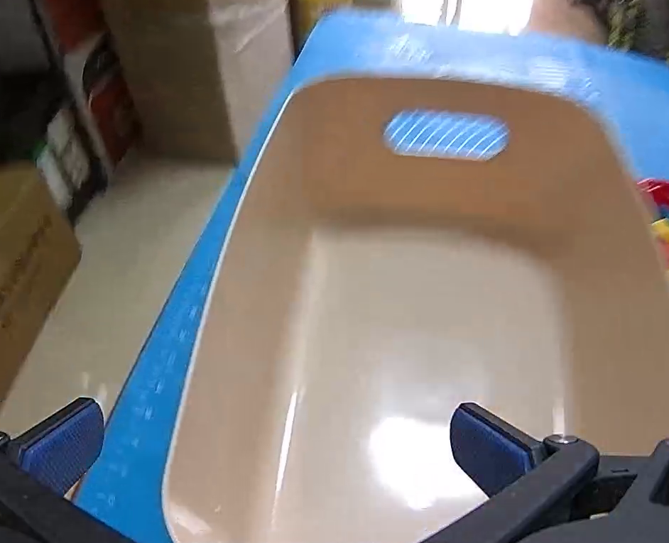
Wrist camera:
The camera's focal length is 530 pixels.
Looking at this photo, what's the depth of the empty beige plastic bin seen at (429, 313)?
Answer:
The camera is 0.330 m from the empty beige plastic bin seen at (429, 313).
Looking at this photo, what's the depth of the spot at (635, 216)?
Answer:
I'd say 0.248 m.
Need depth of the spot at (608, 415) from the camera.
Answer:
It's 0.243 m away.
